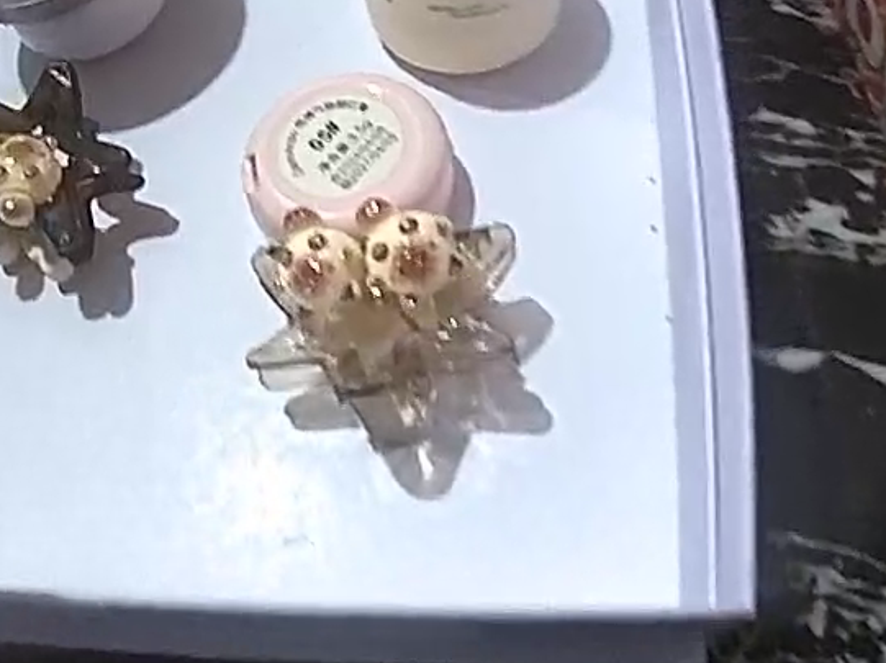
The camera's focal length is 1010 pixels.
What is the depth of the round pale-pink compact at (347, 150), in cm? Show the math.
Real size ≈ 4.9 cm
Edges: (242, 170), (446, 132)
Apparent size = √((446 - 242)² + (170 - 132)²) = 208 px
Distance = focal length · real size / apparent size = 1010 · 4.9 / 208 = 23.8 cm
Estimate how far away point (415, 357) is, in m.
0.206
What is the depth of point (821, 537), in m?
0.219
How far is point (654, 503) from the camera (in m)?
0.219
